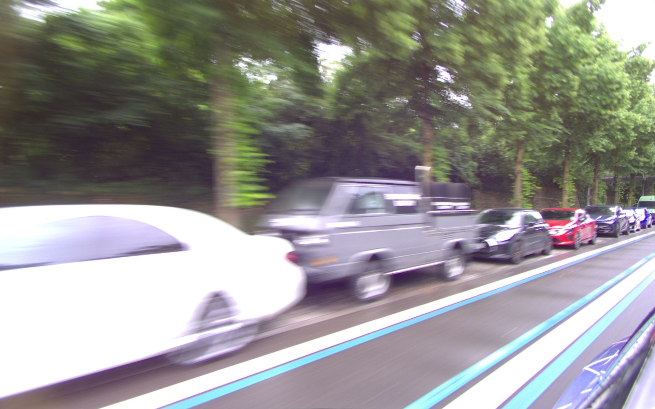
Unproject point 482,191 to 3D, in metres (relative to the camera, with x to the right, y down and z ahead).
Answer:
(12.31, -0.72, 26.19)

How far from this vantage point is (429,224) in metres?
6.35

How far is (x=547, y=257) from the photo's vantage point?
9.79m

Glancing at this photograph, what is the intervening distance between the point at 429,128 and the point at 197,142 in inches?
334

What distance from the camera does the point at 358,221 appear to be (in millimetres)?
4993

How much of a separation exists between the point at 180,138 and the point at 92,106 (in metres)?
2.81

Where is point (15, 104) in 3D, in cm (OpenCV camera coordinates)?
(-812, -245, 892)

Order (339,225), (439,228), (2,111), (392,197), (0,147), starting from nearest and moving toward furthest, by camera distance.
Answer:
1. (339,225)
2. (392,197)
3. (439,228)
4. (2,111)
5. (0,147)

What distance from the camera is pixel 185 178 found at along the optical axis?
13.3 metres

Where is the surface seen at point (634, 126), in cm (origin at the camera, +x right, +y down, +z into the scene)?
(2052, -467, 2231)

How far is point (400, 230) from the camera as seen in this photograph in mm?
5610

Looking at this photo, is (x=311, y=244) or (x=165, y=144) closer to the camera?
(x=311, y=244)

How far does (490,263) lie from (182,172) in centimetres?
1107

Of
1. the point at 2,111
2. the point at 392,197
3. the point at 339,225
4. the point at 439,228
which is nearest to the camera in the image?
the point at 339,225

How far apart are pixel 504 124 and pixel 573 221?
18.2ft

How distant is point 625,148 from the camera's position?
24.9m

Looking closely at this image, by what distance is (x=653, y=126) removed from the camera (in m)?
22.9

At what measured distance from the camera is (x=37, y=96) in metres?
8.65

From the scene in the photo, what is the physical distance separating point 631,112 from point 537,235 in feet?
64.7

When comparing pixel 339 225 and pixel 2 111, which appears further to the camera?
pixel 2 111

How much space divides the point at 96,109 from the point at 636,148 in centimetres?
3552

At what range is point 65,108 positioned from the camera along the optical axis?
10821 millimetres

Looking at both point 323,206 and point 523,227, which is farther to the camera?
point 523,227
